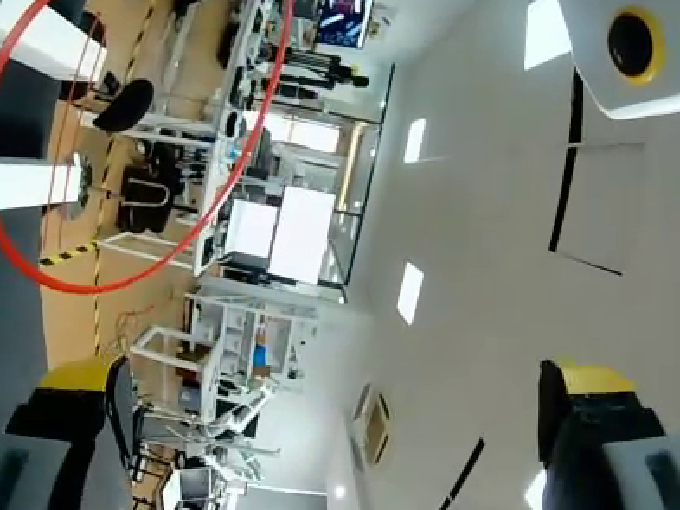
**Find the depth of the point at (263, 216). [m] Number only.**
2.43

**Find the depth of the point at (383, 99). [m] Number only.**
5.88

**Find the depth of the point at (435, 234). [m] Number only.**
3.61

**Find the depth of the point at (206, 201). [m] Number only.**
1.98

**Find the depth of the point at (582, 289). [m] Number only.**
1.51

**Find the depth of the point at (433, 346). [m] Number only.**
3.14

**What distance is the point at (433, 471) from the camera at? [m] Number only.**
2.49

